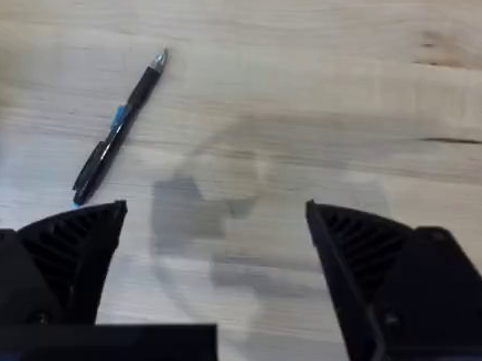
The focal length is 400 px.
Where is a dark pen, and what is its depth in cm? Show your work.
Pixel: (98, 163)
Endpoints: (75, 204), (161, 53)
Apparent size = √((161 − 75)² + (204 − 53)²) = 174 px
Actual size ≈ 14.3 cm
Depth = focal length × actual size / apparent size = 400 × 14.3 / 174 = 32.9 cm
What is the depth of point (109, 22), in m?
0.33
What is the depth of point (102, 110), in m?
0.34
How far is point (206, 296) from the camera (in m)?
0.34
